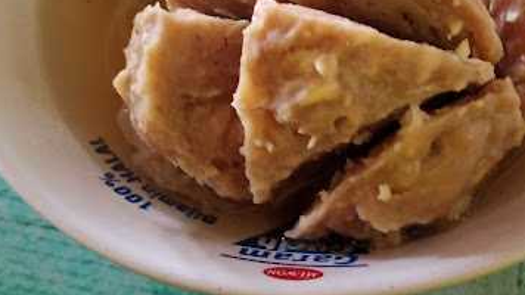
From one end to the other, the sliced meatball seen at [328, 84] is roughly 5.8 centimetres.
